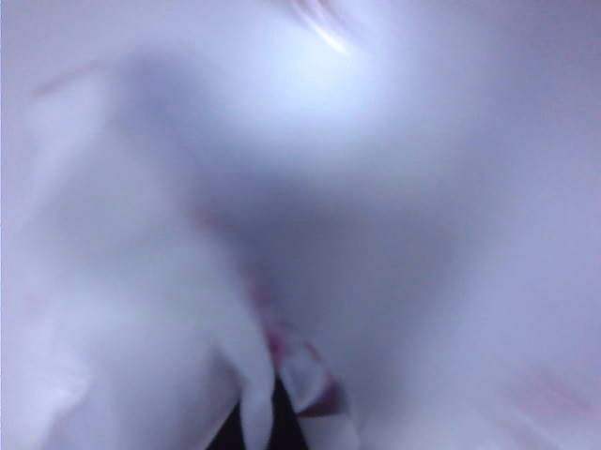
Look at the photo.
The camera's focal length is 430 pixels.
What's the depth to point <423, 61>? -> 8.3 cm.
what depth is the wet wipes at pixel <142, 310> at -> 10.4 cm.
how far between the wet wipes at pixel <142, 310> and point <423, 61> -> 8.4 cm.
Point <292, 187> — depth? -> 9.1 cm.
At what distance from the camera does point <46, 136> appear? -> 9.6 cm.
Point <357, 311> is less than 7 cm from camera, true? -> No.
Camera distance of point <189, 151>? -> 9.5 cm.
